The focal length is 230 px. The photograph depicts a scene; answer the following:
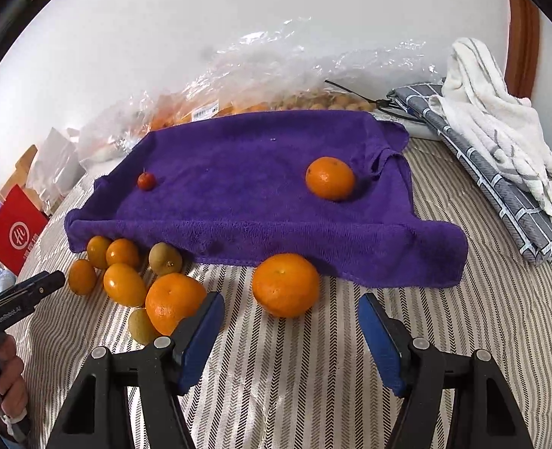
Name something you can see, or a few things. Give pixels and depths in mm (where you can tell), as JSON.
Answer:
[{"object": "white towel", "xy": [494, 128]}, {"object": "purple towel", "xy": [247, 205], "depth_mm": 210}, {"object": "large orange", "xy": [286, 285], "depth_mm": 125}]

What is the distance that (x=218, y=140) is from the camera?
1.006 feet

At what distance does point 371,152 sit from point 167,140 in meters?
0.289

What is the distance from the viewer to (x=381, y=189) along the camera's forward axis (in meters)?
0.171

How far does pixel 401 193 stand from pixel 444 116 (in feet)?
0.520

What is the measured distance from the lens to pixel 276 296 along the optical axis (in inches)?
4.90

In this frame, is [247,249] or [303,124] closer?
[247,249]

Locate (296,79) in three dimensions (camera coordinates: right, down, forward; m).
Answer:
(0.029, -0.229, 0.320)

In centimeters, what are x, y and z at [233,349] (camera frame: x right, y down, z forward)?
(-2.7, 7.6, 12.8)

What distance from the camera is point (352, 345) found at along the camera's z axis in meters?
0.119

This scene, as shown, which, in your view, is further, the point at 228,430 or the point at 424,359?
the point at 228,430

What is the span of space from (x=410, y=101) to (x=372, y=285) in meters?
0.266

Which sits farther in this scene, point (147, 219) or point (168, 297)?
point (147, 219)

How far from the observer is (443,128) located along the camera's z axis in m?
0.203

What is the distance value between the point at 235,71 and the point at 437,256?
0.407 meters

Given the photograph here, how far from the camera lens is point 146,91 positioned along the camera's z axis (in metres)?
0.371

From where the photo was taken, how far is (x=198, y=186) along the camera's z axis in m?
0.244

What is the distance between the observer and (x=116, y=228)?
6.86 inches
